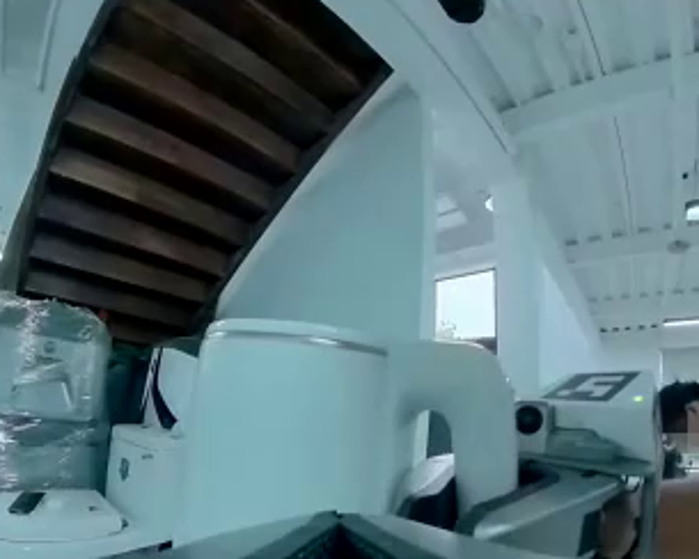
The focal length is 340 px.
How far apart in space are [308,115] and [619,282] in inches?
159.46

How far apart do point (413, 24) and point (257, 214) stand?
130.8cm

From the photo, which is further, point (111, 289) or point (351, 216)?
point (111, 289)

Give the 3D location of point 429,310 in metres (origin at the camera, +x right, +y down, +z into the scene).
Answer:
(0.310, 0.115, 1.316)

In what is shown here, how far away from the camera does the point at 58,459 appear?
0.882 meters

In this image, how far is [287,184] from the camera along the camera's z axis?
1937 mm

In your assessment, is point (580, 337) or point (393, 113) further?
point (580, 337)

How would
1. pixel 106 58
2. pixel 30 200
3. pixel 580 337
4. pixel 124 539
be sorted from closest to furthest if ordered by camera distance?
pixel 124 539 < pixel 106 58 < pixel 30 200 < pixel 580 337

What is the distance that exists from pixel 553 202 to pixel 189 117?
2720mm

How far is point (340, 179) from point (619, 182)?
215.6cm

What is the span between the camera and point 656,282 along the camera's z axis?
3.487 meters

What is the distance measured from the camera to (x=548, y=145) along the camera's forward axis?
217.4 cm

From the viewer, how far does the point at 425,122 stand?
1.624m

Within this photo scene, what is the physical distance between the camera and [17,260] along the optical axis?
148.0 centimetres

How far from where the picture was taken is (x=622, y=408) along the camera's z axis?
14.4 cm

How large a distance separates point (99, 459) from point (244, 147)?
160.9 cm

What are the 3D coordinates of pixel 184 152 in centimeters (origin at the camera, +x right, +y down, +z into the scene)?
(-82.6, -67.0, 165.4)

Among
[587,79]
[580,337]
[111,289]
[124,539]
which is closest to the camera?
[124,539]

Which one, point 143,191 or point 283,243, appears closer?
point 143,191

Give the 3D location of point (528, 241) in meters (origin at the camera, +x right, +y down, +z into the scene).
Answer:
(1.053, -0.246, 1.955)

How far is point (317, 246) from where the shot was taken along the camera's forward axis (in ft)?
6.006

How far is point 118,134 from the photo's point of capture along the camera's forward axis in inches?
56.05

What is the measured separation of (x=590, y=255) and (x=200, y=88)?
3.537 m
